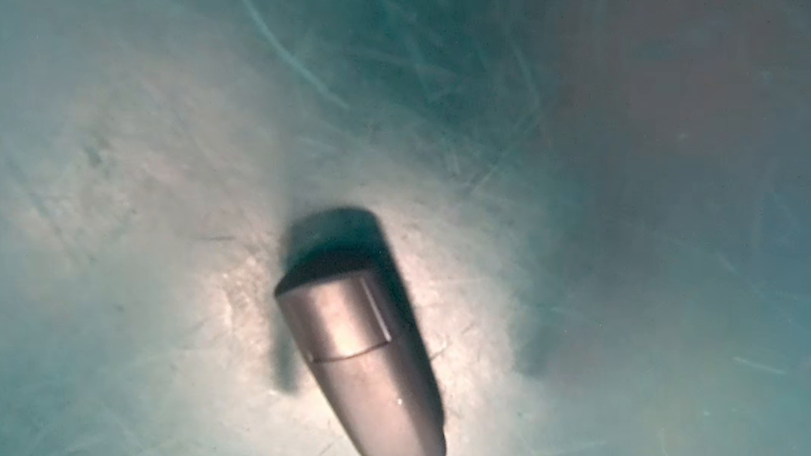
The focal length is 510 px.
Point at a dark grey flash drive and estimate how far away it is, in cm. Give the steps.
Position in the image: (356, 340)
Opposite edges: (323, 393), (416, 340)
Size in the image = √((416 - 323)² + (393 - 340)²) = 107 px
True size ≈ 2.0 cm
Depth = focal length · true size / size in the image = 510 · 2.0 / 107 = 9.5 cm
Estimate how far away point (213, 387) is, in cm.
10.8
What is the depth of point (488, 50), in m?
0.075
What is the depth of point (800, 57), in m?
0.076
